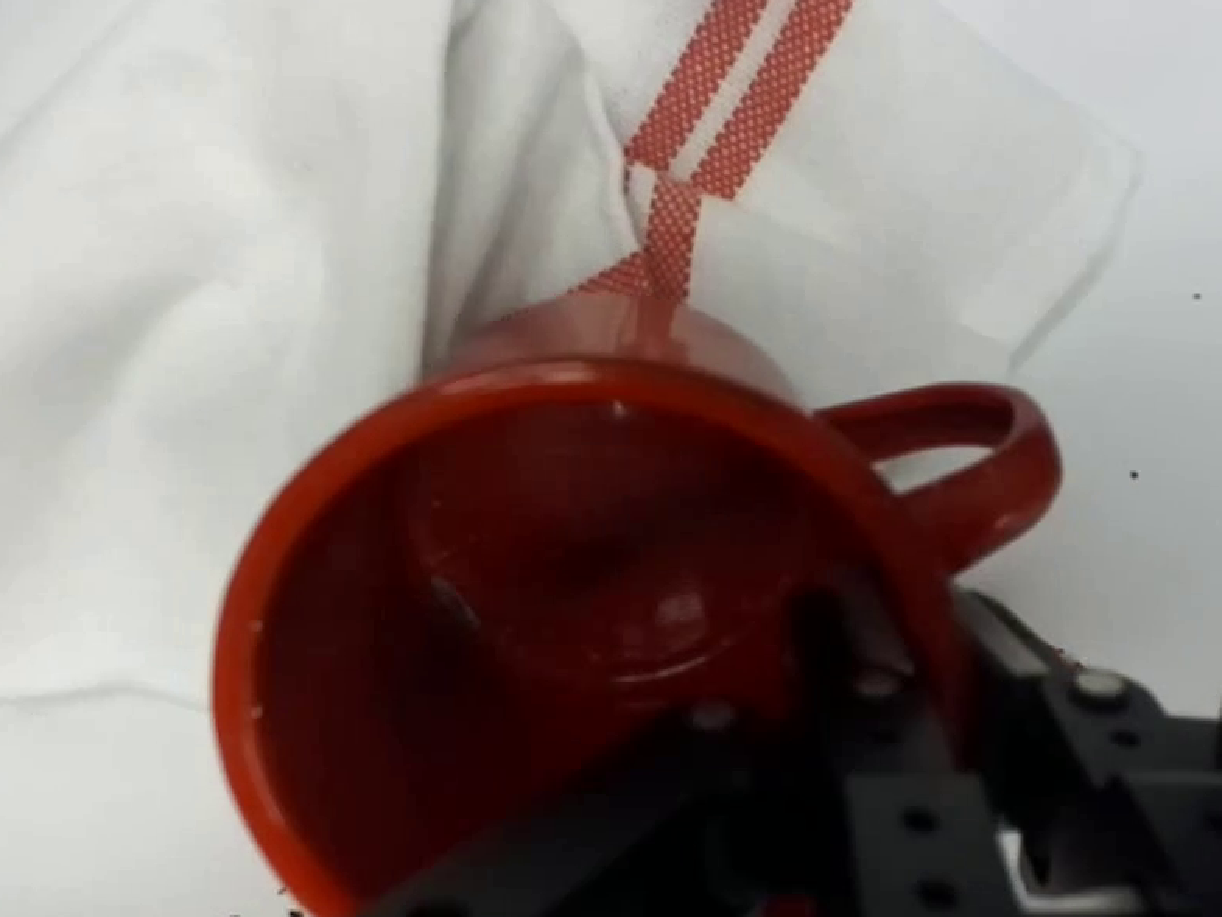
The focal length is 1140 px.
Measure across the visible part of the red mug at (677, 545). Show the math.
Real size ~ 12.1 cm
Endpoints: (213, 680), (1051, 437)
Apparent size = sqrt((1051 - 213)**2 + (680 - 437)**2) = 873 px
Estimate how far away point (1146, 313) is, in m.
0.253
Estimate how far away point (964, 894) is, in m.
0.089
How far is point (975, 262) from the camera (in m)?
0.235
